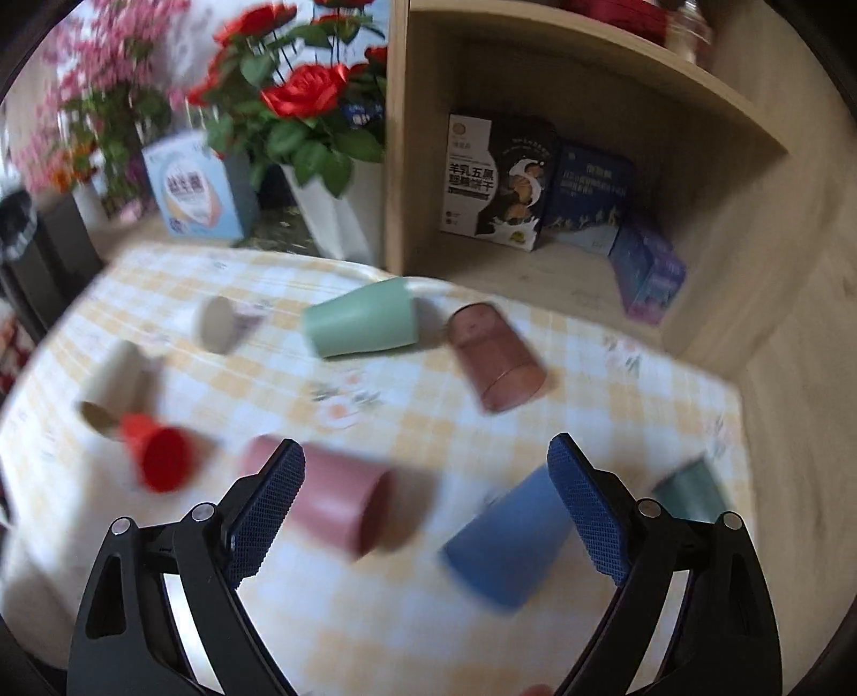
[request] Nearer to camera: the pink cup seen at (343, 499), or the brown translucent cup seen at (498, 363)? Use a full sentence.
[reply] The nearer to the camera, of the pink cup seen at (343, 499) and the brown translucent cup seen at (498, 363), is the pink cup.
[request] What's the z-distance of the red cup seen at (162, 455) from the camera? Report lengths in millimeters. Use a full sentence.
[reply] The distance from the camera to the red cup seen at (162, 455) comes out to 217 millimeters.
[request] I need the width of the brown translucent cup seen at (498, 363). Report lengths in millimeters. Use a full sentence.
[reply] To grasp the brown translucent cup seen at (498, 363), the gripper must open about 64 millimeters.
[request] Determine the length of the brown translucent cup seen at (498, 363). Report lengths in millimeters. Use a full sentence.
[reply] The real-world length of the brown translucent cup seen at (498, 363) comes to approximately 109 millimeters.
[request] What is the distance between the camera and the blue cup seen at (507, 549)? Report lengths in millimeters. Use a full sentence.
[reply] In camera coordinates, the blue cup seen at (507, 549) has a depth of 174 millimeters.
